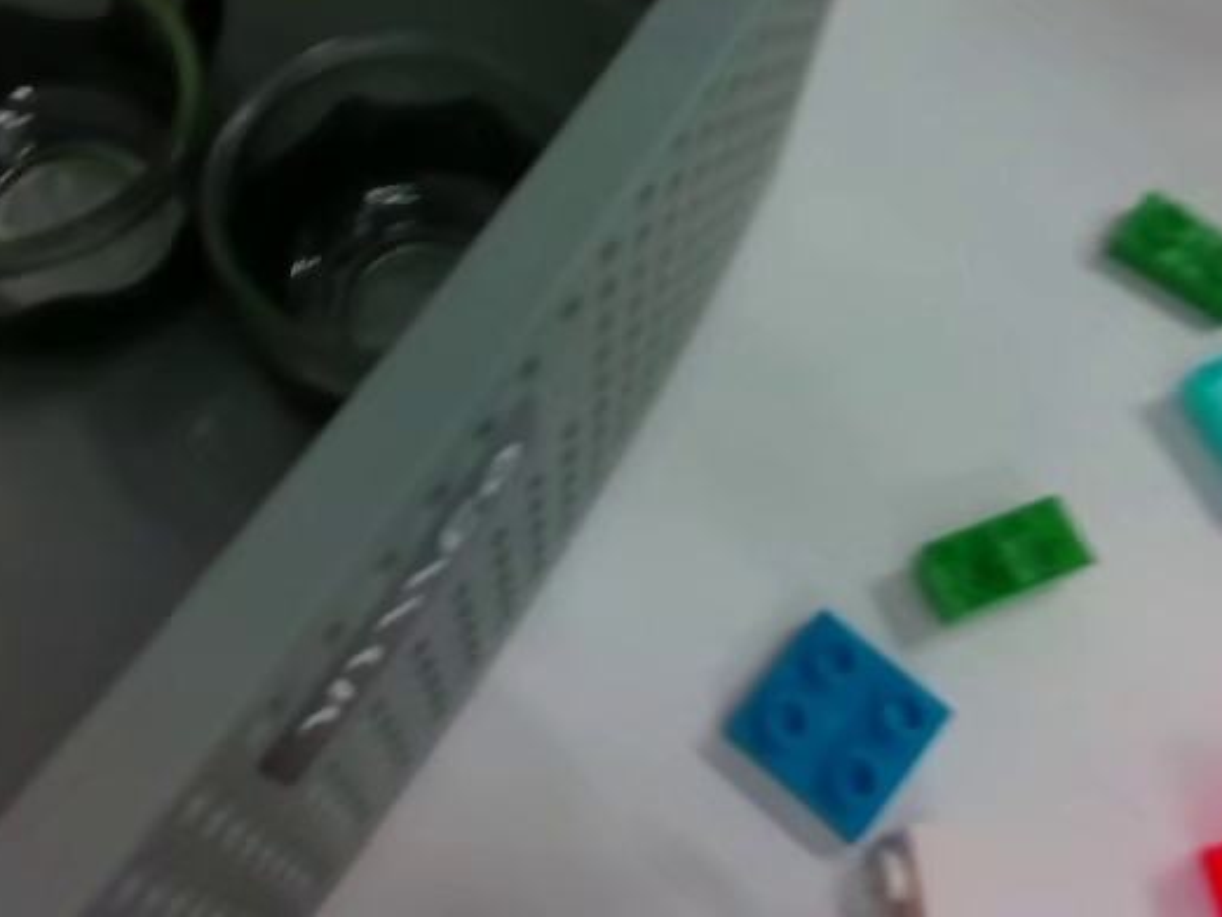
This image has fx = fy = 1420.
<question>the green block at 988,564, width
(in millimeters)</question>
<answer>roughly 15 mm</answer>
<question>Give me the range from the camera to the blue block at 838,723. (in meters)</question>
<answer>roughly 0.275 m</answer>
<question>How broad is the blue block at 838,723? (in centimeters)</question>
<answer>roughly 3.1 cm</answer>
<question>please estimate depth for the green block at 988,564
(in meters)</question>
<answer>roughly 0.289 m</answer>
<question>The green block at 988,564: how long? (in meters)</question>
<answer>roughly 0.033 m</answer>
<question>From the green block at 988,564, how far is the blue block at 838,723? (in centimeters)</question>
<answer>roughly 4.5 cm</answer>
